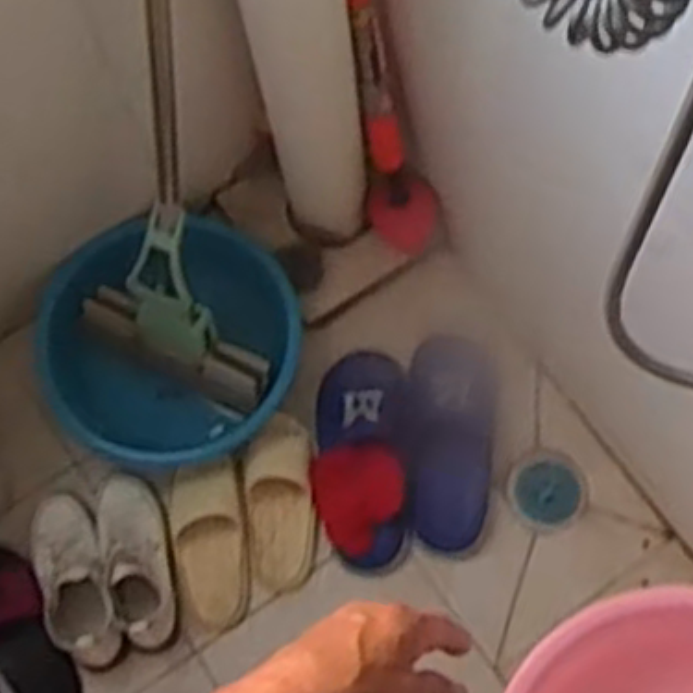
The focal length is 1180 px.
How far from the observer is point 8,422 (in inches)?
65.21

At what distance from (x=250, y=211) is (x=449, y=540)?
54.9cm

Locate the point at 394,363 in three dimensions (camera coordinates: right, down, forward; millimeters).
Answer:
(67, 23, 1649)

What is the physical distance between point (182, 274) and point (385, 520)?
0.418m

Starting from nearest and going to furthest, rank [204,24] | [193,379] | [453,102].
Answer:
[204,24] → [453,102] → [193,379]

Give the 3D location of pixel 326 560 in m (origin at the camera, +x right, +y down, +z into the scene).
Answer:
(-0.027, 0.286, 1.587)

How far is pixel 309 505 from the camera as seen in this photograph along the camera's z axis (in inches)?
63.40

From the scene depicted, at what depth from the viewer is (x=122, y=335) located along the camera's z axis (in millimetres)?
1680

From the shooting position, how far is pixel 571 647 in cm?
113.4

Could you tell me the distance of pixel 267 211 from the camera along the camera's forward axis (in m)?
1.702

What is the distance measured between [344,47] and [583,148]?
14.23 inches

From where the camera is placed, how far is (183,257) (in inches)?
58.42

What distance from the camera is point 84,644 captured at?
1.510 m

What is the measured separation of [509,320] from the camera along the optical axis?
1.714 metres

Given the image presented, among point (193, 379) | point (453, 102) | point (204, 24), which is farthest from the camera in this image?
point (193, 379)

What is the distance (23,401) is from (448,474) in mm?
599

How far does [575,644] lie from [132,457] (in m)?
0.780

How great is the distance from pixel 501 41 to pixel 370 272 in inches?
17.39

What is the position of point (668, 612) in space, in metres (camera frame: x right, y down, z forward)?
(0.319, 0.264, 1.160)

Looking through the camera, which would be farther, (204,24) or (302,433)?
(302,433)

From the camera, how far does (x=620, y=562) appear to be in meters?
1.584

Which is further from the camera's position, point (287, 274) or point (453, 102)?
point (287, 274)

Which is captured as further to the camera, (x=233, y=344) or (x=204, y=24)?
(x=233, y=344)
